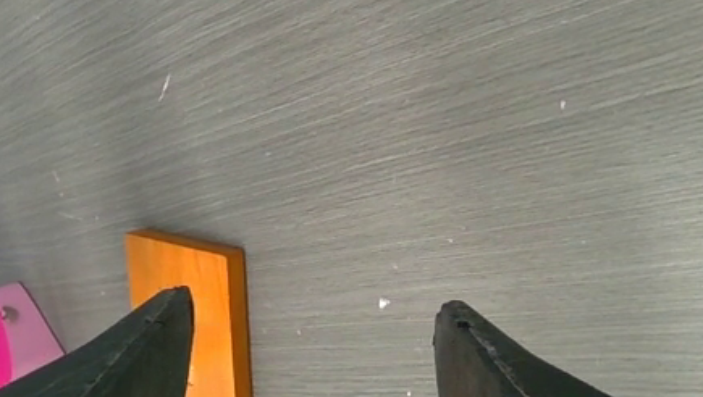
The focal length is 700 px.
Point (632,342) has a depth from the camera of 0.369 m.
Seen from the camera, point (293,189) lies at a depth of 0.485 m.
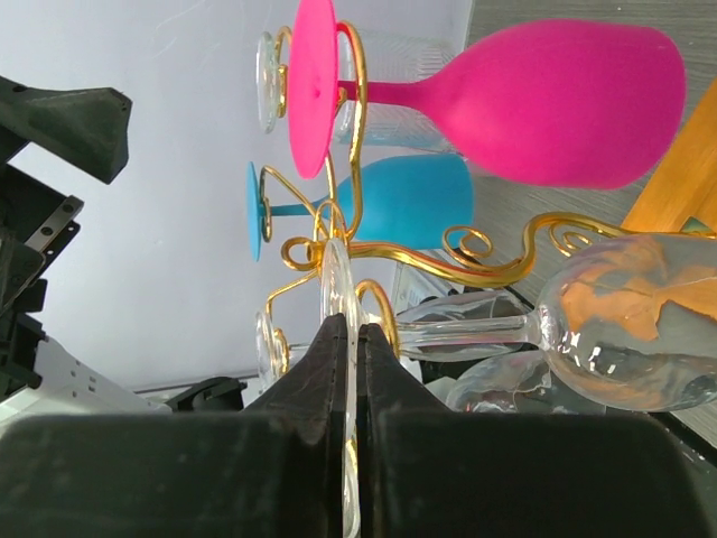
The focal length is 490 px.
Point (393,165) has a depth from the camera of 0.380 m.
Seen from the camera, point (25,58) lies at a depth of 0.561 m.
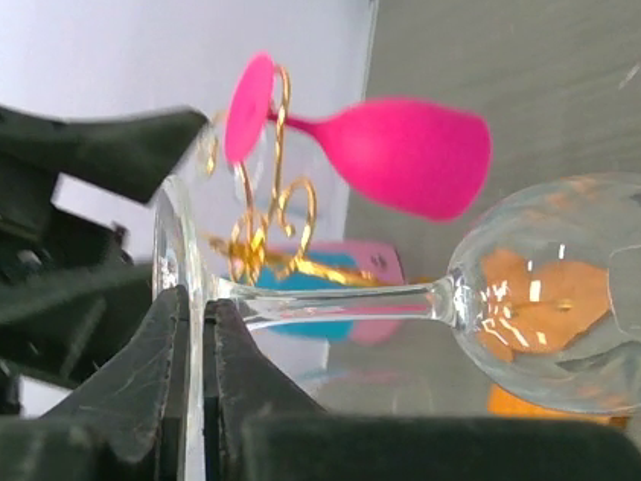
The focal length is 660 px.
Point (462,209) has a depth from the camera of 0.483 m.
Seen from the camera, point (434,52) lies at a depth of 0.868 m.
